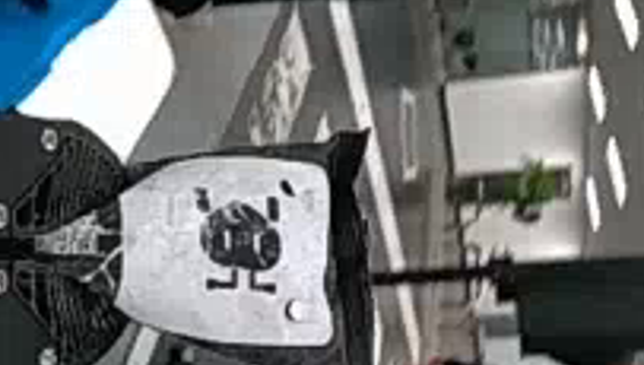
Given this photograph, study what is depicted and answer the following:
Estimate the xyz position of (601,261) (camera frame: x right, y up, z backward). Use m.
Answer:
(0.775, -0.221, -1.865)

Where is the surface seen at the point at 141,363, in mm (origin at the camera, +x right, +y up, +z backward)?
(-567, -572, -2150)

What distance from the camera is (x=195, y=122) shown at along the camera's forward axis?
272.5 cm

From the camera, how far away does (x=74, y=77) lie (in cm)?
72.0

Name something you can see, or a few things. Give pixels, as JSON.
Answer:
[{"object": "smooth white label", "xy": [223, 249]}]

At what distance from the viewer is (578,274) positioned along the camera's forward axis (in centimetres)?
187.0

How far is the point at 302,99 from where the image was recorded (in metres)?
4.100

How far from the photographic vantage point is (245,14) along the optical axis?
3402 millimetres

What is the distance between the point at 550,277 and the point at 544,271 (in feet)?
0.081

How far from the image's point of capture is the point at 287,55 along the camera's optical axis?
3.922 m

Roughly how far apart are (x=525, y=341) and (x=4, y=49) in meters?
1.635

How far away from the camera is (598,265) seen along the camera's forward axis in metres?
1.860

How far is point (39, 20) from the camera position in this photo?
0.596m
